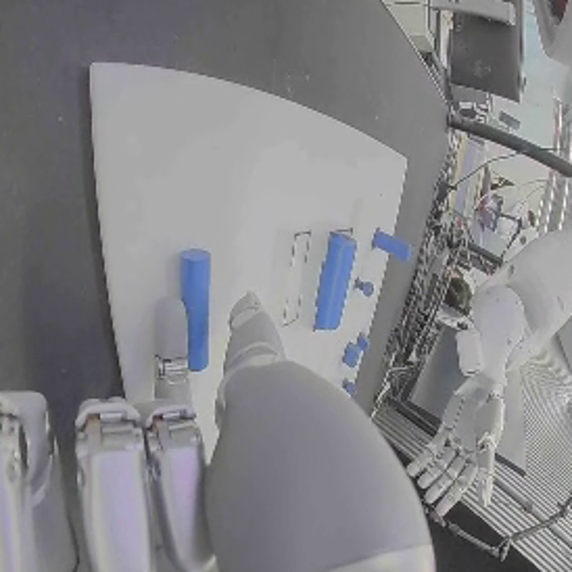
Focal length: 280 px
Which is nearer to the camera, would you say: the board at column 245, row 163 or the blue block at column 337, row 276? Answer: The board.
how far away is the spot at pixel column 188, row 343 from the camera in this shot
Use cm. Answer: 13.2 cm.
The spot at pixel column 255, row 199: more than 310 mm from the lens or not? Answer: No.
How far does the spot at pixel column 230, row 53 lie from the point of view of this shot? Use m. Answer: 0.129 m.
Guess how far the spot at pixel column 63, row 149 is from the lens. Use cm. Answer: 8.2 cm.
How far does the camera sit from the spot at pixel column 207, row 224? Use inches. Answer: 5.5 in.
